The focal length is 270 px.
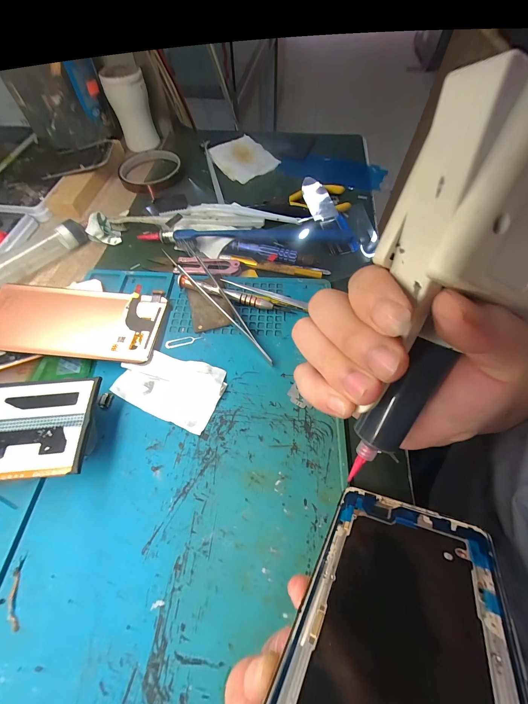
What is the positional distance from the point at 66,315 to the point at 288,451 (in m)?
0.224

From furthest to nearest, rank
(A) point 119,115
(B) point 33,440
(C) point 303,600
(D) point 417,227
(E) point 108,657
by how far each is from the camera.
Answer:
(A) point 119,115 → (B) point 33,440 → (E) point 108,657 → (C) point 303,600 → (D) point 417,227

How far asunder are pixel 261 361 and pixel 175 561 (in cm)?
14.5

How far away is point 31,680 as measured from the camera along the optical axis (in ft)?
0.455

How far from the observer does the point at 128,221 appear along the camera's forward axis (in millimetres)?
309

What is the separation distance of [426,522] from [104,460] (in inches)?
8.16

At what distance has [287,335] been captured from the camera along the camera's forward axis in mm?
240

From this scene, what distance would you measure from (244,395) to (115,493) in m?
0.110

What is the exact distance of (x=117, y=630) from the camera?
0.489 feet

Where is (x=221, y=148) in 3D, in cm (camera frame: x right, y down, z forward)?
(-6.0, -28.8, 38.3)

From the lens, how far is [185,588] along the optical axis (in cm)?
15.7

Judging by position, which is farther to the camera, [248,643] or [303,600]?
[248,643]

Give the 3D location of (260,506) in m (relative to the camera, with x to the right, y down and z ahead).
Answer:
(-0.002, 0.101, 0.177)

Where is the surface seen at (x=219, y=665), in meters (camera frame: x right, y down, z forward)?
(-0.023, 0.164, 0.141)

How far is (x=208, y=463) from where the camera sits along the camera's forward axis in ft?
0.624

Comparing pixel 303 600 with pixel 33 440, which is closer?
pixel 303 600

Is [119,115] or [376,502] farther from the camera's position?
[119,115]

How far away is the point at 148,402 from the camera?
8.34 inches

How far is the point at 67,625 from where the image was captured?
5.88 inches

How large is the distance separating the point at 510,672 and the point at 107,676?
0.594 ft

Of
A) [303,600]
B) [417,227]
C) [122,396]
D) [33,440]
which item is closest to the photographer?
[417,227]

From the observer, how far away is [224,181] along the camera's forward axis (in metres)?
0.365

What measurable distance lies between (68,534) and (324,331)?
202mm
